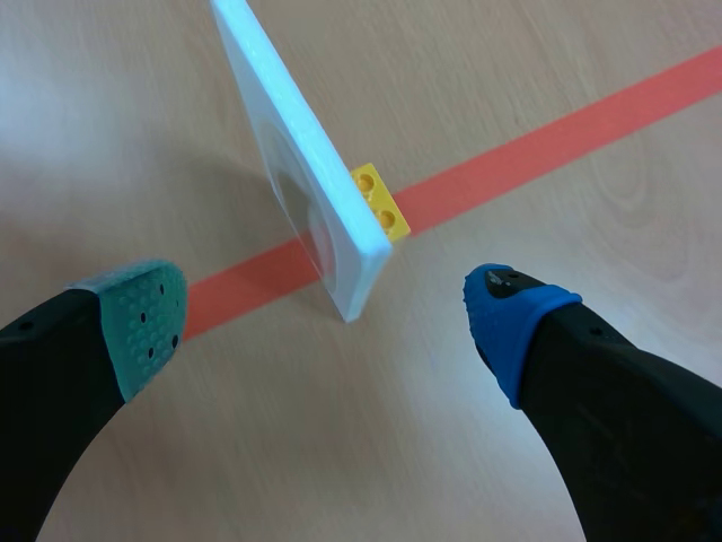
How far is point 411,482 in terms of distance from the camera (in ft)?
0.563

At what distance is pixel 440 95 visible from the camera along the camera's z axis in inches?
7.73

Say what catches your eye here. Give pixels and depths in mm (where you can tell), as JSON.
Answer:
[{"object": "card", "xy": [306, 158], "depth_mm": 80}, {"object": "brick", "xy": [378, 202]}]

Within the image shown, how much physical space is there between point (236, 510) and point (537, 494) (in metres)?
0.118

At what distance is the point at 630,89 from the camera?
0.200m

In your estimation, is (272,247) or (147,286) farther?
(272,247)

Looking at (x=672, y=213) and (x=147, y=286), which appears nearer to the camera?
(x=147, y=286)

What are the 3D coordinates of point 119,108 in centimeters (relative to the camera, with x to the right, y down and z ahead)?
(-10.9, -7.0, 19.2)

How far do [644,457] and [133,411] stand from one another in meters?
0.173

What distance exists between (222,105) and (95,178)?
2.46 inches

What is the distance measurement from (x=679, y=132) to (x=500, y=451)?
16.2cm

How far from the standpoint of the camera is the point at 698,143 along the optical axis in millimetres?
197

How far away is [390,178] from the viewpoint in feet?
0.623

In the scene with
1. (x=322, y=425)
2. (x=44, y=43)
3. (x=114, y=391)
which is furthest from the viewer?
(x=44, y=43)

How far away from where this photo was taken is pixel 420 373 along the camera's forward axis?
178 millimetres

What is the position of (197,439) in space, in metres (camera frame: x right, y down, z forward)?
(-0.067, 0.067, 0.172)

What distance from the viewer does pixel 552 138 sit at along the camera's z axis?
195 millimetres

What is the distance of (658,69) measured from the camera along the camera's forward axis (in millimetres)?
201
